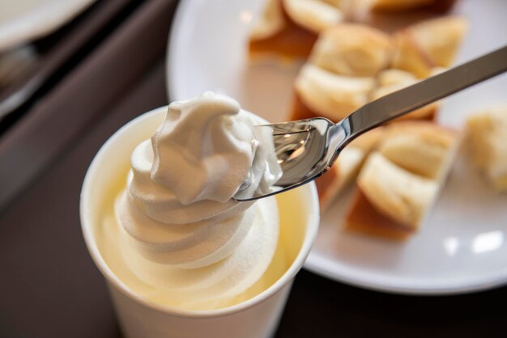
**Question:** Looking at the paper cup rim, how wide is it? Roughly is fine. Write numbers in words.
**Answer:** Seven centimetres.

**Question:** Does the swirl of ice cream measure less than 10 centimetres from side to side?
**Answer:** Yes.

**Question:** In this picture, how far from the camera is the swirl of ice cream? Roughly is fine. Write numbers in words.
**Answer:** Twenty-eight centimetres.

